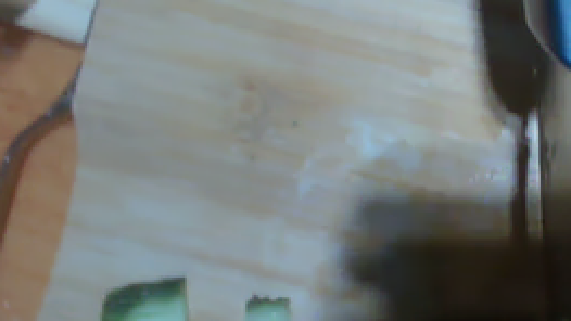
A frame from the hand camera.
(1) i need the depth for the surface at (439, 285)
Use metres. Tell me briefly.
Solution: Estimated at 0.291 m.
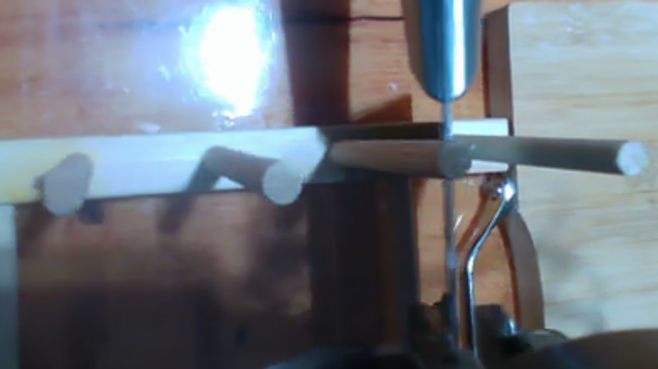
(2) i need the depth for the surface at (284, 306)
Use metres. Tell me briefly.
Solution: Estimated at 0.272 m.
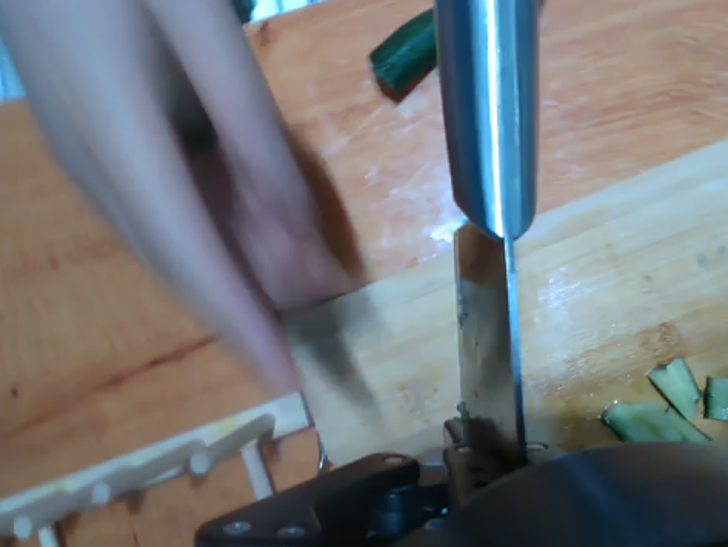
(3) i need the depth for the surface at (619, 176)
Use metres. Tell me briefly.
Solution: Estimated at 0.349 m.
